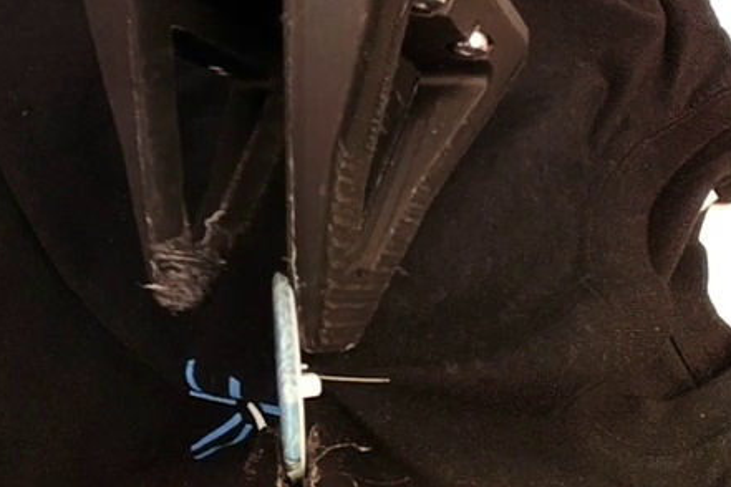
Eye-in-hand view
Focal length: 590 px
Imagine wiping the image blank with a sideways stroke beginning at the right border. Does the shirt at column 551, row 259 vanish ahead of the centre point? yes
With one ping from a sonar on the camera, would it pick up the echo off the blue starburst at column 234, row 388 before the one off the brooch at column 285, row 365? no
